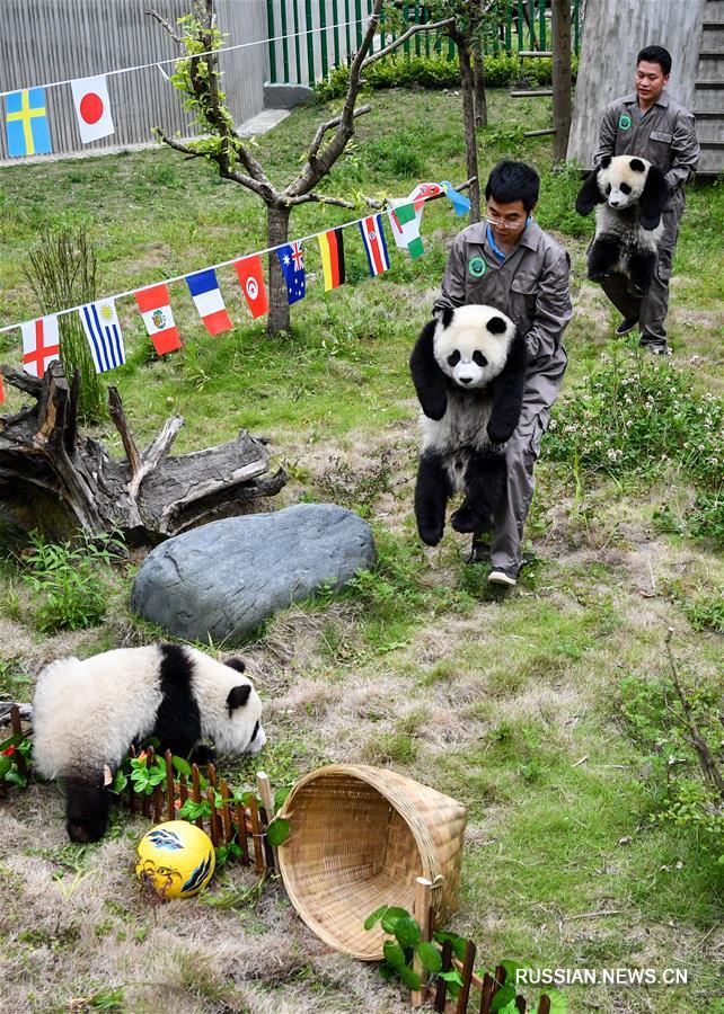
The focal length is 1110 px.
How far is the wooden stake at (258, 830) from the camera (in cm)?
357.8
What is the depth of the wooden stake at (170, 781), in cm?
375.4
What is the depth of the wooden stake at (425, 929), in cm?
309.8
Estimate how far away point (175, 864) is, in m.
3.48
